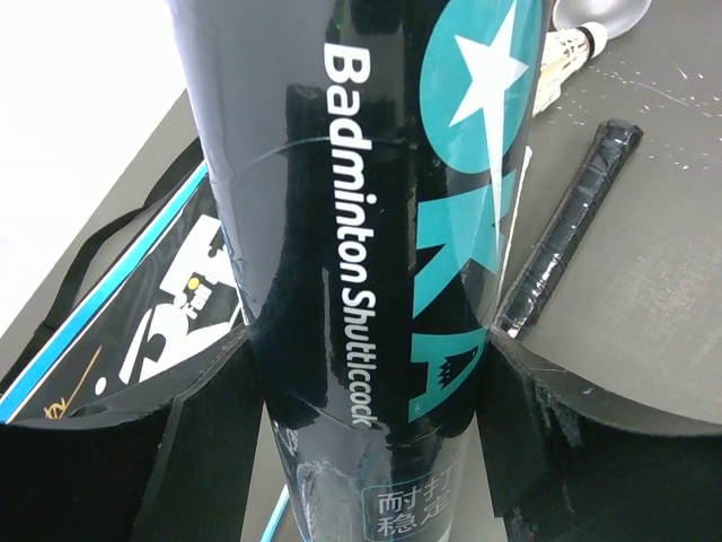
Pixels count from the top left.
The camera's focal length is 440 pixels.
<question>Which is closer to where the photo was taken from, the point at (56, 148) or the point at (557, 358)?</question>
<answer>The point at (557, 358)</answer>
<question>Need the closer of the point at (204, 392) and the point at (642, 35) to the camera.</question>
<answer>The point at (204, 392)</answer>
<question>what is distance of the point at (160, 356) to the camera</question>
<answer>About 393 mm</answer>
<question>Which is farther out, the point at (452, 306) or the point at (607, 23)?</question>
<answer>The point at (607, 23)</answer>
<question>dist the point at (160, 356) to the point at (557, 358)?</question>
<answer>About 328 mm</answer>
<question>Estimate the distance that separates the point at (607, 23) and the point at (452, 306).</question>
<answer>About 363 mm</answer>
